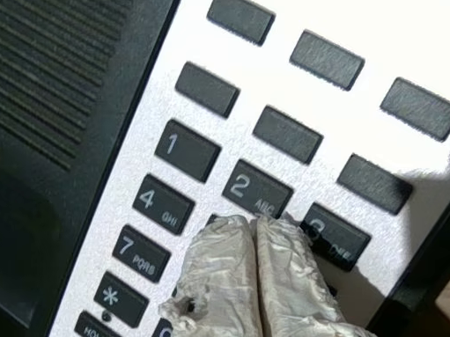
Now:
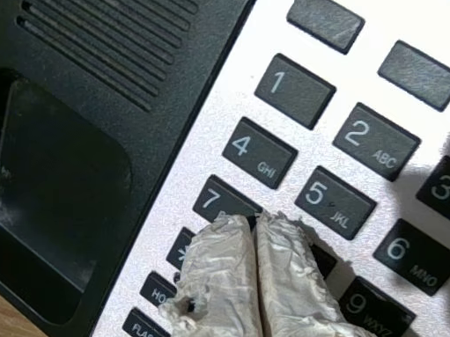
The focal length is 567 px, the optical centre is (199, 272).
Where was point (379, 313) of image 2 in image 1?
out of view
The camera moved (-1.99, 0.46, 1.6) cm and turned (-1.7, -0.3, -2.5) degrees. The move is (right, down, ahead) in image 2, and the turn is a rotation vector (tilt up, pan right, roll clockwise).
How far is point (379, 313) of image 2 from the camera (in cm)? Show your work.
Match in image 1: out of view, so can't triangulate
Depth ≈ 11.5 cm
